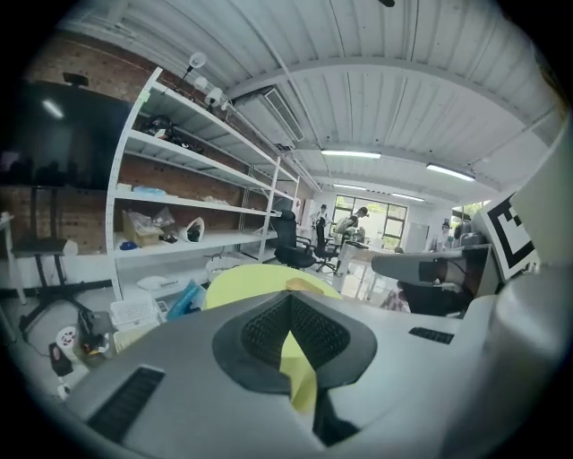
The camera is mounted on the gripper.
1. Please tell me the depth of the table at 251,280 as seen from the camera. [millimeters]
About 618 millimeters
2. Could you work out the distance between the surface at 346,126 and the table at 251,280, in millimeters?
About 2959 millimeters
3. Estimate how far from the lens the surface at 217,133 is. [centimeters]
About 130.9 centimeters
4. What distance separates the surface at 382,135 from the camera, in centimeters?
About 201.2 centimeters
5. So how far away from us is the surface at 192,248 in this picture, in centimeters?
About 115.6 centimeters
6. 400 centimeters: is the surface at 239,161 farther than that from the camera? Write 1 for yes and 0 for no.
0
